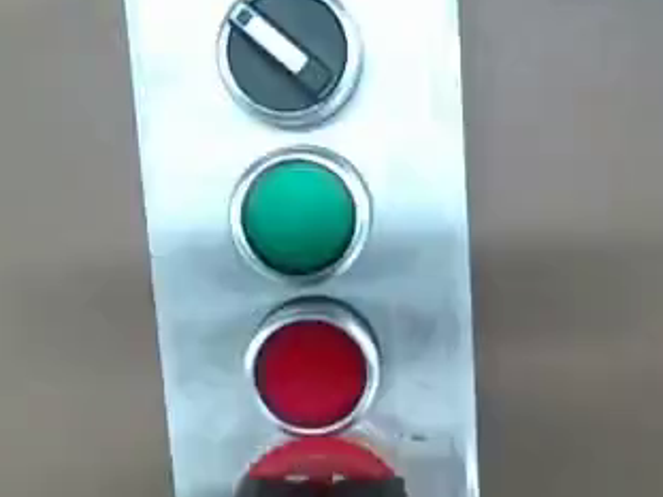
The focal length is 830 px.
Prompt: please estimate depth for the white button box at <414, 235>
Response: Around 18.1 centimeters.

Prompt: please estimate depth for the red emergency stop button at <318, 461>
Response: Around 17.4 centimeters.

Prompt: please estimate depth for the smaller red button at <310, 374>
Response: Around 17.5 centimeters.

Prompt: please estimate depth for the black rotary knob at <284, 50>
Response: Around 16.4 centimeters.

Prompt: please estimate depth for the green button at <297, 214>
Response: Around 17.2 centimeters.

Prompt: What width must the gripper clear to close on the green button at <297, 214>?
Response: Around 2.4 centimeters.

